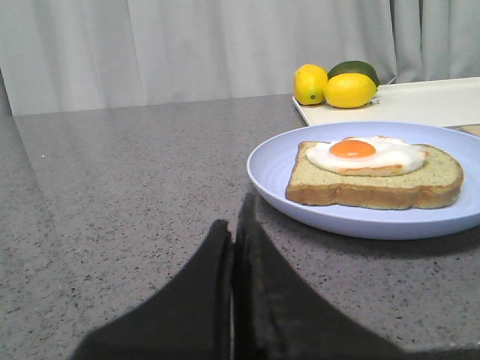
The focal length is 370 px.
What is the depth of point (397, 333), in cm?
19.1
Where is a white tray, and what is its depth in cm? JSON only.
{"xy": [440, 103], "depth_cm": 59.2}
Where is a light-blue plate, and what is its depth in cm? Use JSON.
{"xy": [271, 163], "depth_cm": 37.5}
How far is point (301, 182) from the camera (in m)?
0.31
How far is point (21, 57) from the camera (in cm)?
73.5
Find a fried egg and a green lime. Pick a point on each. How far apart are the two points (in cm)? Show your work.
Fried egg: pixel (377, 155), depth ≈ 31.9 cm
Green lime: pixel (358, 67), depth ≈ 60.4 cm
Offset across the image ≈ 16.8 cm
Depth offset = 60.4 − 31.9 = 28.5 cm
Total distance = √(offset across the image² + depth offset²) = √(16.8² + 28.5²) = 33.1 cm
